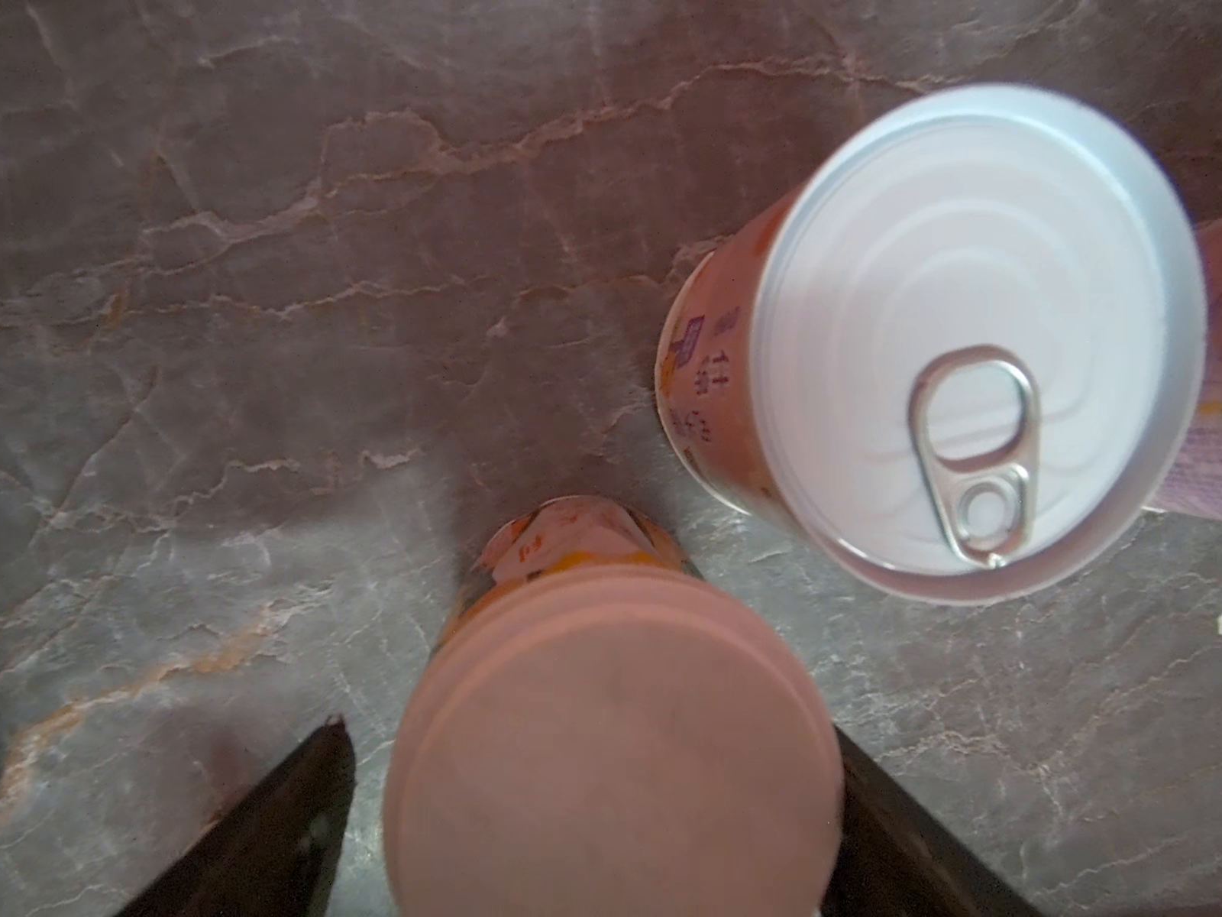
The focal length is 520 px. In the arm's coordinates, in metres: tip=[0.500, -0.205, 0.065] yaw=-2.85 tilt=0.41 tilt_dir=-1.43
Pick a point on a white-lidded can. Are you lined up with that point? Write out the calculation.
White-lidded can: at (931, 364)
Going straight down, the gripper lands at: (572, 745)
Error right in the picture ≈ 0.057 m
Error up in the picture ≈ 0.064 m
Picture right, in the arm's axes = (cos(yaw), sin(yaw)) = (cos(-2.85), sin(-2.85)) = (-0.958, -0.287)
Picture up, in the arm's axes = (-sin(yaw), cos(yaw)) = (0.287, -0.958)
Move = error right × picture right + error up × picture up = 0.057 × (-0.958, -0.287) + 0.064 × (0.287, -0.958) = (-0.036, -0.078) m
Target = tip + move = (0.500, -0.205) + (-0.036, -0.078) = (0.464, -0.283) m
Length of the move = √((-0.036)² + (-0.078)²) = 0.086 m
Lined up (within 0.02 m)? 0.086 ≥ 0.02, so no
